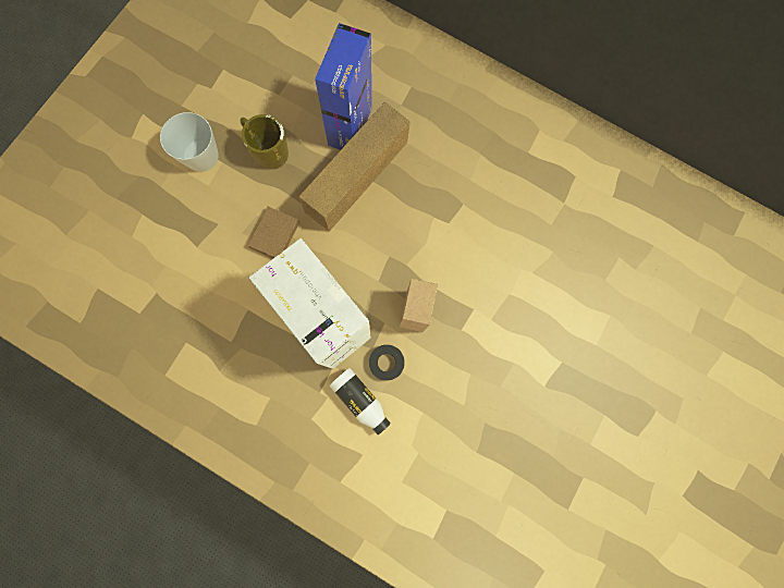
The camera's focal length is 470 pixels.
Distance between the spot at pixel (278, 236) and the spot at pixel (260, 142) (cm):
20
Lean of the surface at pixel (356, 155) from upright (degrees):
90
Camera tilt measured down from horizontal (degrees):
79
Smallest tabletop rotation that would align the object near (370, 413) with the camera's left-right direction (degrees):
49
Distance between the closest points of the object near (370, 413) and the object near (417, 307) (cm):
11
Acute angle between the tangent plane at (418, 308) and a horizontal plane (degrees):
0
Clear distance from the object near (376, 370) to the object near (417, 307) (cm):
4
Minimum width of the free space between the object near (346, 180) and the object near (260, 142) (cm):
9
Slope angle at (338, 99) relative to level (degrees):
90
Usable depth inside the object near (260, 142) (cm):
8
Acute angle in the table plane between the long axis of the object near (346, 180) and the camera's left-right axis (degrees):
51
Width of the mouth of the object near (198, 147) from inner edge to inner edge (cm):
9
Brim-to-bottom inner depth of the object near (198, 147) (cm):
7
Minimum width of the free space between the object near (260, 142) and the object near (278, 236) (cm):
8
